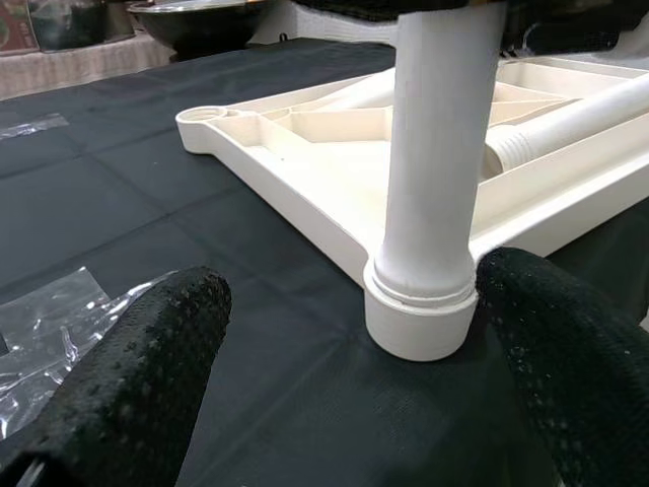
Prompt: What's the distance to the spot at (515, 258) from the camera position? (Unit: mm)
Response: Maybe 91 mm.

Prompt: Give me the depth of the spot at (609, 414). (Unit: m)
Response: Roughly 0.062 m.

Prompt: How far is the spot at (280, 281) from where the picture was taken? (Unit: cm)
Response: It's 25.2 cm away.

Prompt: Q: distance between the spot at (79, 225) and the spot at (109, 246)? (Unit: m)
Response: My estimate is 0.046 m.

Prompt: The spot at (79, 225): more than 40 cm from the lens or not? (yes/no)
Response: No.

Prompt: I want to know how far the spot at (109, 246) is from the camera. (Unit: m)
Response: Depth: 0.292 m.

